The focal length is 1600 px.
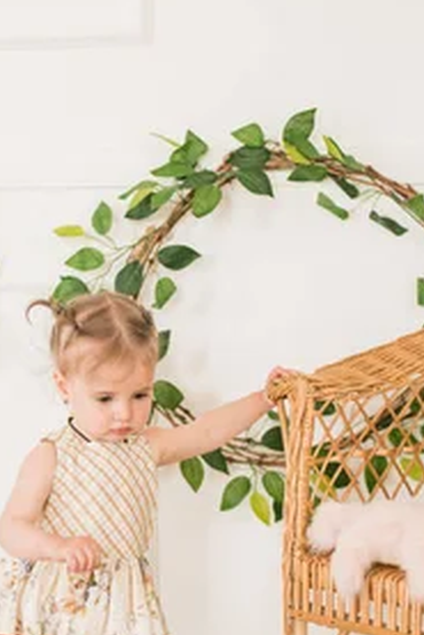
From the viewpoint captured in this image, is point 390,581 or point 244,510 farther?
point 244,510

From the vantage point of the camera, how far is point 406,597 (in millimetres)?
2172

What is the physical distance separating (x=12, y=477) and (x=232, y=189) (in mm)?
671

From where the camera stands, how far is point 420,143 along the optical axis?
9.57ft

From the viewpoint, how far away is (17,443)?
2.98 meters

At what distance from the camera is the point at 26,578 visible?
2.45 m

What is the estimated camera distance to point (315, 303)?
2.93 meters

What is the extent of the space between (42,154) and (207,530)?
29.9 inches

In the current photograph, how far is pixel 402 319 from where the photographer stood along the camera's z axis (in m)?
2.92

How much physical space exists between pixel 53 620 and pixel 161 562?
1.78ft

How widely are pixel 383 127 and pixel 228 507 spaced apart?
0.74 meters

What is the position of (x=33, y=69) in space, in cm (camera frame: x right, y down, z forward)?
(-33, -46, 299)

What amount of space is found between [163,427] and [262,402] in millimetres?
262

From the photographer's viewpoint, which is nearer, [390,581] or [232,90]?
[390,581]

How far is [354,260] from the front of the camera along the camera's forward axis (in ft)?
9.60

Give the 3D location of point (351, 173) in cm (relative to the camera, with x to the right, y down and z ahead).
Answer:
(25, -25, 288)

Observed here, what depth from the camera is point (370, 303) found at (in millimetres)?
2925

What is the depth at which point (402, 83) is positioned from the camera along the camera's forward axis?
115 inches

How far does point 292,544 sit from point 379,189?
2.52ft

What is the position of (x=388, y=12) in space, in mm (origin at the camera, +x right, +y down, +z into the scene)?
(313, -542, 2936)

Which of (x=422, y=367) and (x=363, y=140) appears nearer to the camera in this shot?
(x=422, y=367)
